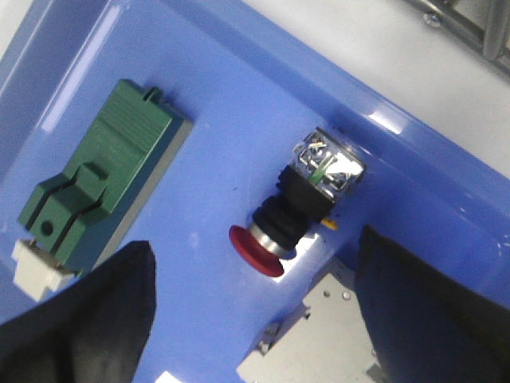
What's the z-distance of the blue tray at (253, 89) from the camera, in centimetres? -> 24.1 centimetres.
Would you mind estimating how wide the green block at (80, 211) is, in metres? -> 0.051 metres.
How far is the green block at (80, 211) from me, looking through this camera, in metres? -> 0.226 metres.
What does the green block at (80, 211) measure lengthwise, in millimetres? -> 107 millimetres.
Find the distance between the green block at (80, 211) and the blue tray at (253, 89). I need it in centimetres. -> 12.4 centimetres.
